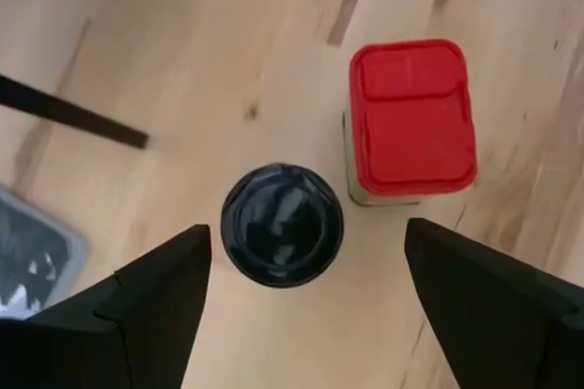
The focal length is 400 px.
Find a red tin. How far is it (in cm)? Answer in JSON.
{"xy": [411, 120], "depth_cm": 16.1}
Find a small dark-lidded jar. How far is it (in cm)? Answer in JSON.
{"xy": [282, 224], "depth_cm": 13.8}
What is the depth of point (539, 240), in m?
0.22
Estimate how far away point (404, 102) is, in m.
0.16
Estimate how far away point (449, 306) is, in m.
0.08
